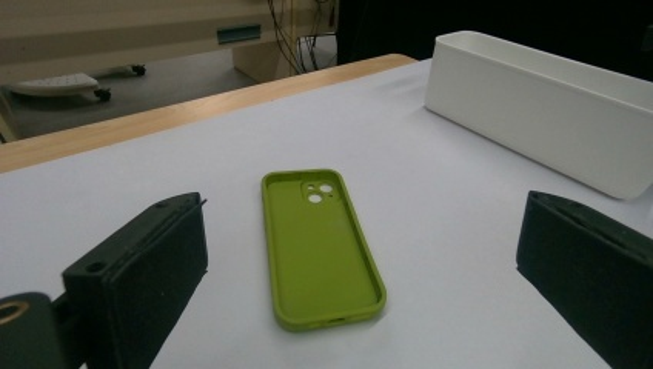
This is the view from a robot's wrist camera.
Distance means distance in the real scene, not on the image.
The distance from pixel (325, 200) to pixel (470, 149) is 20.4 cm.
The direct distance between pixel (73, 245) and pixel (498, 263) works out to 32.6 cm.
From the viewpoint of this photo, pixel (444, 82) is 43.1 cm away.
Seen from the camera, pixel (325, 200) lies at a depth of 30.4 cm.
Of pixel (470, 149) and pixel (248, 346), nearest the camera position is pixel (248, 346).
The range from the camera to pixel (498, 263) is 26.6 cm.
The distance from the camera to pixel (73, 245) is 24.7 cm.
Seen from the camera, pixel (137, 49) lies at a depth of 126.0 cm.
